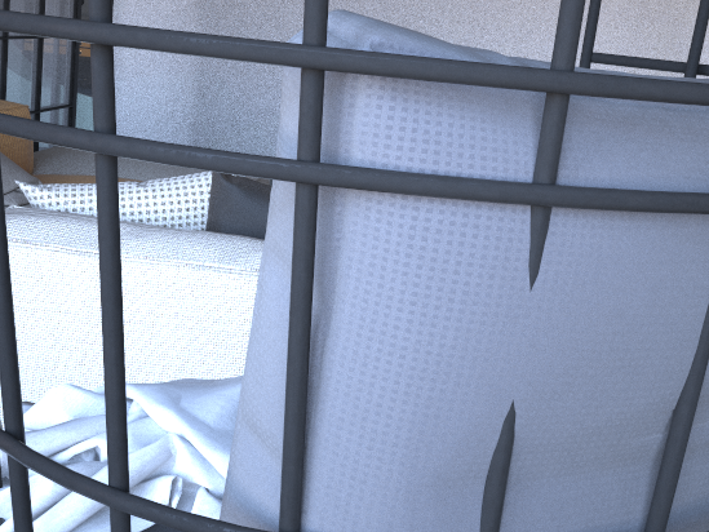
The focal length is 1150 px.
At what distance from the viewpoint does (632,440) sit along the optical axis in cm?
66

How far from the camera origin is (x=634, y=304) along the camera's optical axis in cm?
61

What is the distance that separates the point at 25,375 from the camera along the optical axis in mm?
2110

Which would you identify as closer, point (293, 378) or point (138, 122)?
point (293, 378)

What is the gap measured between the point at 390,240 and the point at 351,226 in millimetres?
23

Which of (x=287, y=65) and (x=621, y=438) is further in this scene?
(x=621, y=438)

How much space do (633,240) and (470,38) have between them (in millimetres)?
6564

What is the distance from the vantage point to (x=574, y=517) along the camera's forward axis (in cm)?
66

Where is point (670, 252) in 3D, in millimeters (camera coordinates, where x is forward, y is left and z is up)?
(605, -169, 7)

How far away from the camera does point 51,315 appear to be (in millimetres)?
2098

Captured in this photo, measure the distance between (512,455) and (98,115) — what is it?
11.3 inches

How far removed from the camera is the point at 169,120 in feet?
24.1

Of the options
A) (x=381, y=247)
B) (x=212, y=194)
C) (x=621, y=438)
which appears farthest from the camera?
(x=212, y=194)

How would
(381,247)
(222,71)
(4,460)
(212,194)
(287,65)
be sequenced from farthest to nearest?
(222,71)
(212,194)
(4,460)
(381,247)
(287,65)

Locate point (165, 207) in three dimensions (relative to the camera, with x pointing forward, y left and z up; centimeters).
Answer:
(240, 39, 12)

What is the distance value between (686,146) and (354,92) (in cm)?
19

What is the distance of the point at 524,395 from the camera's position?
2.00 ft

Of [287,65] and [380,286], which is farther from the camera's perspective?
[380,286]

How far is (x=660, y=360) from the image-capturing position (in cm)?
63

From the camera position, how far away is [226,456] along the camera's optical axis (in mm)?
875

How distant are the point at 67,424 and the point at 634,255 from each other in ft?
1.66

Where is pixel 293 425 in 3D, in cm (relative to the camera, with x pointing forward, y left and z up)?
(62, 3, -8)

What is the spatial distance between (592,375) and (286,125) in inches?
8.4
